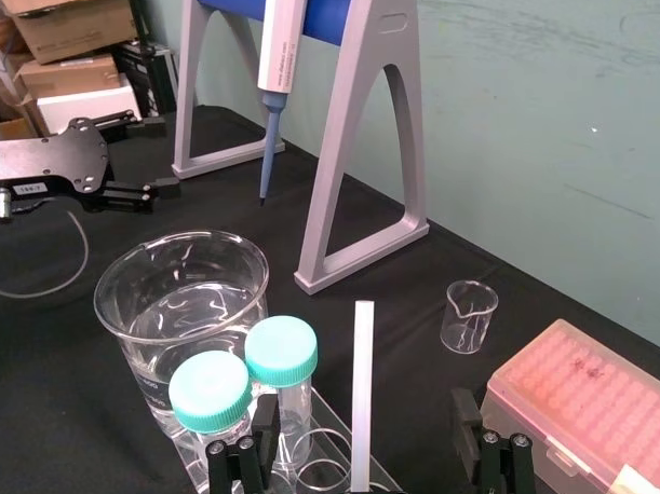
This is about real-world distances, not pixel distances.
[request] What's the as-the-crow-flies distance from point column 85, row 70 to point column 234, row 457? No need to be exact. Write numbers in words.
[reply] one thousand seven hundred eight millimetres
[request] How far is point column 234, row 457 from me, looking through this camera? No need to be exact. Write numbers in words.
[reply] one hundred forty-five millimetres
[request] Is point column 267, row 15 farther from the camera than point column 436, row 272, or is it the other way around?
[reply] point column 436, row 272
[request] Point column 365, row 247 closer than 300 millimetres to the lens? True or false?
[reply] false
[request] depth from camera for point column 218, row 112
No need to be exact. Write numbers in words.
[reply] seven hundred seventy-six millimetres
